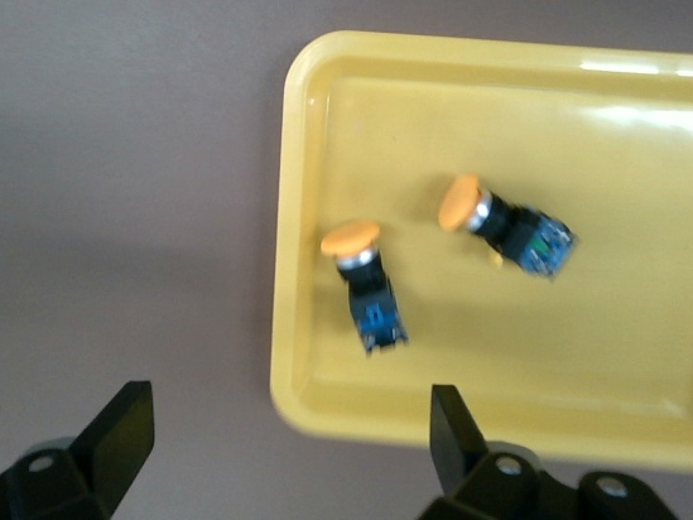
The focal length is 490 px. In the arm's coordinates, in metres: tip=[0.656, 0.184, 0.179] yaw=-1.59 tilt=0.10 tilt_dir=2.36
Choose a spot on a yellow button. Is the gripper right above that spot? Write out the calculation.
Yellow button: pixel (355, 236)
Spot straight below the gripper: (327, 257)
Error right in the image: about 0.020 m
Error up in the image: about 0.020 m
Image right, in the arm's axes = (cos(yaw), sin(yaw)) = (cos(-1.59), sin(-1.59)) = (-0.019, -1.000)
Image up, in the arm's axes = (-sin(yaw), cos(yaw)) = (1.000, -0.019)
Move = error right * image right + error up * image up = 0.020 * (-0.019, -1.000) + 0.020 * (1.000, -0.019) = (0.020, -0.020) m
Goal = tip + move = (0.656, 0.184) + (0.020, -0.020) = (0.676, 0.164) m
Distance to move = sqrt(0.020^2 + (-0.020)^2) = 0.028 m
Lined up (within 0.02 m)? 0.028 >= 0.02, so no
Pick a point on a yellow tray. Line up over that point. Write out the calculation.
Yellow tray: pixel (598, 362)
Spot straight below the gripper: (327, 257)
Error right in the image: about 0.193 m
Error up in the image: about -0.079 m
Image right, in the arm's axes = (cos(yaw), sin(yaw)) = (cos(-1.59), sin(-1.59)) = (-0.019, -1.000)
Image up, in the arm's axes = (-sin(yaw), cos(yaw)) = (1.000, -0.019)
Move = error right * image right + error up * image up = 0.193 * (-0.019, -1.000) + (-0.079) * (1.000, -0.019) = (-0.083, -0.191) m
Goal = tip + move = (0.656, 0.184) + (-0.083, -0.191) = (0.573, -0.007) m
Distance to move = sqrt((-0.083)^2 + (-0.191)^2) = 0.208 m
Lined up before moving (within 0.02 m)? 0.208 >= 0.02, so no
